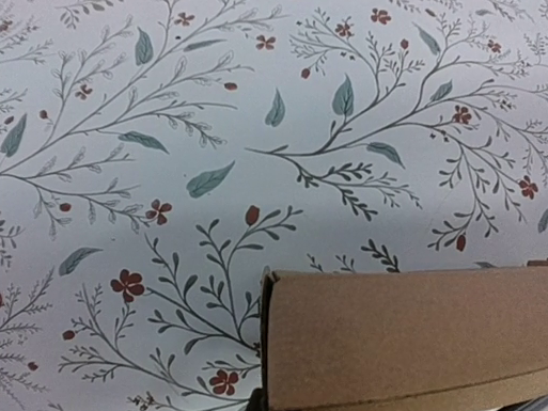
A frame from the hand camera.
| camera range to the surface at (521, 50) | 25.2 centimeters |
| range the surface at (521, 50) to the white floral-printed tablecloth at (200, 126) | 28.1 centimeters |
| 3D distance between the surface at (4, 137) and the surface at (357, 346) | 25.8 centimeters |
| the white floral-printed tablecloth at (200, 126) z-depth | 21.6 centimeters |
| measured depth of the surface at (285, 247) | 20.3 centimeters |
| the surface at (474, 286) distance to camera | 11.6 centimeters |
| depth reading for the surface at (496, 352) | 8.5 centimeters |
